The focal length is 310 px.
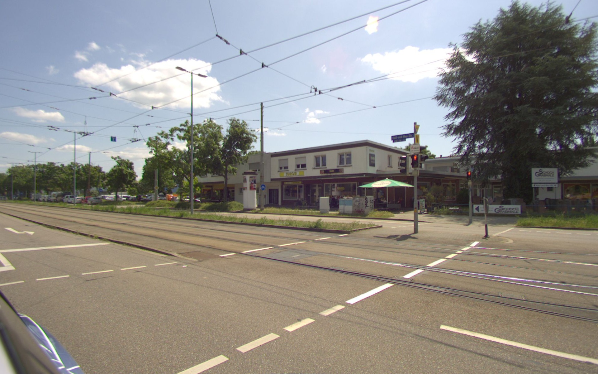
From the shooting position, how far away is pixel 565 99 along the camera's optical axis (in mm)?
23768

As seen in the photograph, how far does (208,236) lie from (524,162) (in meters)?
28.9

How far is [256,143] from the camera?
36.9 m

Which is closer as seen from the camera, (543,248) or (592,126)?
(543,248)

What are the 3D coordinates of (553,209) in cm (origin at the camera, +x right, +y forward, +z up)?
(2109, 2524, -186)

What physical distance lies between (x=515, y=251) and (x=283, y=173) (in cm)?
3123

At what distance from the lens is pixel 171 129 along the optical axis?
41.1m

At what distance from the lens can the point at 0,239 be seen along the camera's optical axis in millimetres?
11065

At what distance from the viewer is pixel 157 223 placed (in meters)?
17.8

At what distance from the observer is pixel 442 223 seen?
1887 cm

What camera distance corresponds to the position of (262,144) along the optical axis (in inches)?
1248

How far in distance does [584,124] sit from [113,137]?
35029 mm

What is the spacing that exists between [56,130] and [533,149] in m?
37.7

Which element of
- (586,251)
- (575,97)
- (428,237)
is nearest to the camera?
(586,251)

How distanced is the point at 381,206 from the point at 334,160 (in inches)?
307

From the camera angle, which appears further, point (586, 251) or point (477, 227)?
point (477, 227)

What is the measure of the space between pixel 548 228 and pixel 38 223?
29.1 metres

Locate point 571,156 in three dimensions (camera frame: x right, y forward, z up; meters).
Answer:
(22.78, 25.56, 2.36)

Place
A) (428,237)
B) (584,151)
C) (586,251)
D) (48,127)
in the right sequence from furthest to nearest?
(584,151) > (48,127) > (428,237) > (586,251)

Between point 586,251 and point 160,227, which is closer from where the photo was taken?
point 586,251

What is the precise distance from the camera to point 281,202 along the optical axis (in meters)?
41.9

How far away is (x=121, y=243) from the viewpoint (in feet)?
33.9

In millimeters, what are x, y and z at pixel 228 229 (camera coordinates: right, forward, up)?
(-3079, 14583, -1988)
